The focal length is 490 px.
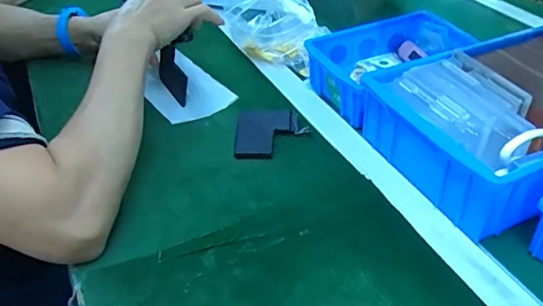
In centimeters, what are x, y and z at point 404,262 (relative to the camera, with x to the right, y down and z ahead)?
(11.9, 9.8, 42.7)

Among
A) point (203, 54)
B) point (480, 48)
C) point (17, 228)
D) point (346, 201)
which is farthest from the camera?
point (203, 54)

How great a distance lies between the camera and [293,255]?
43.7cm

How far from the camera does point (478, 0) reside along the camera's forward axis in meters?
1.059

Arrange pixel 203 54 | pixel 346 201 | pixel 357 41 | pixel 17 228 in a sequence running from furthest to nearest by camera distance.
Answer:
1. pixel 203 54
2. pixel 357 41
3. pixel 346 201
4. pixel 17 228

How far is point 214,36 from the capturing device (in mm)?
771

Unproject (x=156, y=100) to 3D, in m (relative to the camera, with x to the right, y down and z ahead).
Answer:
(-0.151, -0.068, 0.650)

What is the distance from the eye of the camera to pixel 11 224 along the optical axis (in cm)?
39.1

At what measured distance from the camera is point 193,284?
16.26 inches

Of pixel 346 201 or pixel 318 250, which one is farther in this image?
pixel 346 201

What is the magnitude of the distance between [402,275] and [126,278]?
0.788 feet

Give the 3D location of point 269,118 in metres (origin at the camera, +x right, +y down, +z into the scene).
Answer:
(-0.002, -0.041, 0.598)

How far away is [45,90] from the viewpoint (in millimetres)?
775

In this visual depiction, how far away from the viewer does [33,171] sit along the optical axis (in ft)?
1.288

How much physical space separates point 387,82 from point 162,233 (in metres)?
0.289

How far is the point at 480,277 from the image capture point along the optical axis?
0.411 meters

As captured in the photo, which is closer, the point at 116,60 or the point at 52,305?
the point at 116,60

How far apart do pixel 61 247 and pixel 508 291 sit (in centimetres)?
37.4

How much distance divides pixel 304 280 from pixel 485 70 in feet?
0.994

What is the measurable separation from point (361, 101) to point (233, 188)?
0.587ft

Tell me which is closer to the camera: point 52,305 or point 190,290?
point 190,290

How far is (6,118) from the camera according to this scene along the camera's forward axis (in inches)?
15.48

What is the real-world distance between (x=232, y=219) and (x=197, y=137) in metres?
0.149
